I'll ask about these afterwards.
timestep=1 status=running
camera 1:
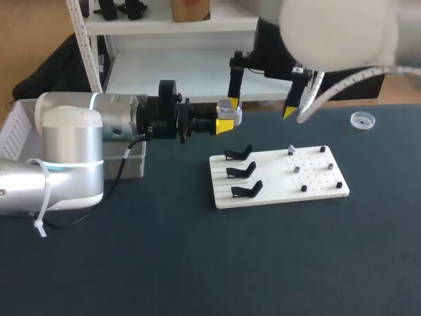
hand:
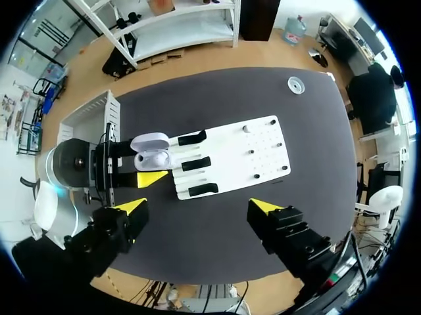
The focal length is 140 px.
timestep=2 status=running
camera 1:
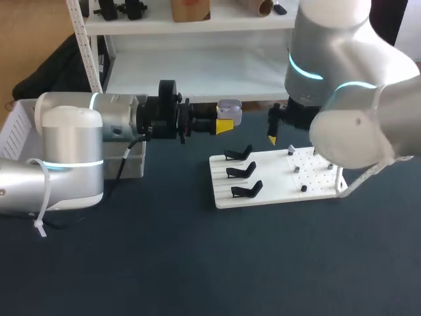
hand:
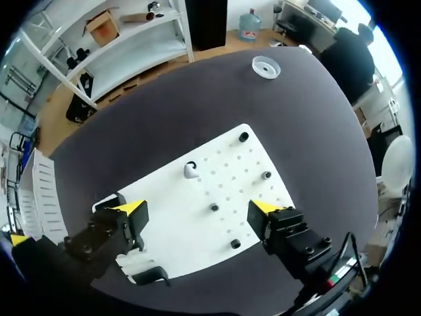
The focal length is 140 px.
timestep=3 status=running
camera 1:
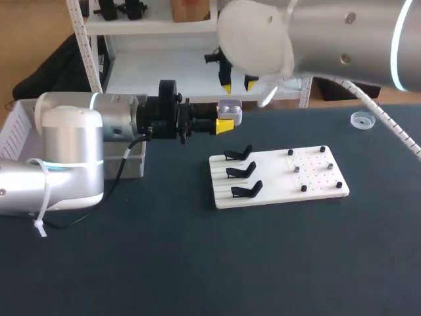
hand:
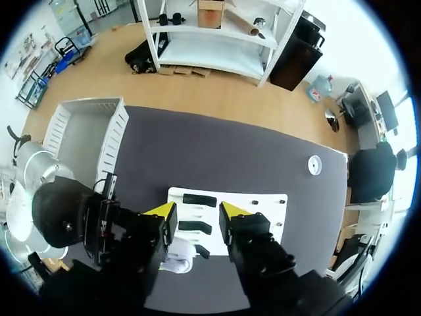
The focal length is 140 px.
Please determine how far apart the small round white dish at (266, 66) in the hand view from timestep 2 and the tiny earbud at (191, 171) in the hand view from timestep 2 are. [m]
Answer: 0.264
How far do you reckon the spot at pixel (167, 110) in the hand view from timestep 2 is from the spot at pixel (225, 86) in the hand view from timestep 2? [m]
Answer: 0.108
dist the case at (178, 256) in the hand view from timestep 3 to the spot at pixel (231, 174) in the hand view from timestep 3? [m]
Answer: 0.239
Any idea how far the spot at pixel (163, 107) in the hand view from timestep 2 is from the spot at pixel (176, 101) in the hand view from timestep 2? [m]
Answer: 0.022
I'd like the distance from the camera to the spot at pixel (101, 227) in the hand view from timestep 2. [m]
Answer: 0.056
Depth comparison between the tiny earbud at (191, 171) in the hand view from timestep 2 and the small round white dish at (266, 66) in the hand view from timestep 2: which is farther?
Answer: small round white dish
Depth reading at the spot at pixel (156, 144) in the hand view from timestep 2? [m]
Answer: 0.202
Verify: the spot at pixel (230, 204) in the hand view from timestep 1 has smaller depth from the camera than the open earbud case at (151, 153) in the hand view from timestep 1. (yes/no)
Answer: No
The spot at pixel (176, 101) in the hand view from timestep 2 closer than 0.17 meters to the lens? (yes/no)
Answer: No
